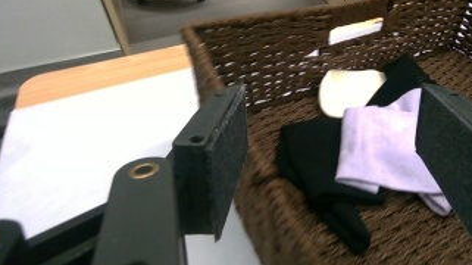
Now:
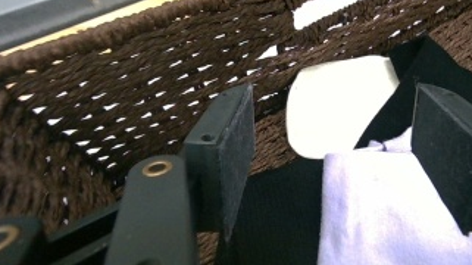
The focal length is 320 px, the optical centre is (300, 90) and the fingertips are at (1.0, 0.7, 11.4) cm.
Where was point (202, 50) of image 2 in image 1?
[281, 42]
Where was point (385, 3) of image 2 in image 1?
[381, 38]
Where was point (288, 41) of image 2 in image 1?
[325, 49]
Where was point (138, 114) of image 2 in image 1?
[239, 73]
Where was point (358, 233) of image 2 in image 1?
[364, 145]
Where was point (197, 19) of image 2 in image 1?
[285, 22]
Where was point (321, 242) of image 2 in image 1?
[340, 151]
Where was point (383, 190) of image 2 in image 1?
[378, 126]
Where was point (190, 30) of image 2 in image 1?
[279, 27]
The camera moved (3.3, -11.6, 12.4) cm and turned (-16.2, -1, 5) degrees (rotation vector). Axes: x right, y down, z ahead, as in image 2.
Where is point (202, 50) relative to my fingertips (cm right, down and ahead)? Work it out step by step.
In image 1: (281, 42)
Lens distortion: small
Without the rotation = (281, 42) rotated by (16.2, 1, -5) degrees = (277, -55)
Parallax in y = -55 - 50 = -105 px
Pixels from centre = -55 - 90 = -145 px
Depth = (focal length * move down - pixels from centre * move ahead) / parallax = (320 * (-11.6) - (-145) * 12.4) / (-105) = (-3712 - (-1798)) / (-105) = -1914 / (-105) = 18.2 cm
Right of the camera = (x - centre x) * depth / focal length = (202 - 300) * 18.2 / 320 = -5.6 cm
Down from the camera = (y - centre y) * depth / focal length = (50 - 90) * 18.2 / 320 = -2.3 cm
From the fingertips = (right, down, depth) - fingertips = (-5.6, -2.3, 18.2) - (1.0, 0.7, 11.4) = (-6.6, -3.0, 6.8) cm
Between the fingers? no
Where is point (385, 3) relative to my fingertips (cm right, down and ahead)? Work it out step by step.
In image 1: (381, 38)
Lens distortion: small
Without the rotation = (381, 38) rotated by (16.2, 1, -5) degrees = (386, -71)
Parallax in y = -71 - 3 = -74 px
Pixels from centre = -71 - 90 = -161 px
Depth = (focal length * move down - pixels from centre * move ahead) / parallax = (320 * (-11.6) - (-161) * 12.4) / (-74) = (-3712 - (-1996.4)) / (-74) = -1715.6 / (-74) = 23.2 cm
Right of the camera = (x - centre x) * depth / focal length = (385 - 300) * 23.2 / 320 = 6.2 cm
Down from the camera = (y - centre y) * depth / focal length = (3 - 90) * 23.2 / 320 = -6.3 cm
From the fingertips = (right, down, depth) - fingertips = (6.2, -6.3, 23.2) - (1.0, 0.7, 11.4) = (5.2, -7.0, 11.8) cm
Between the fingers? no
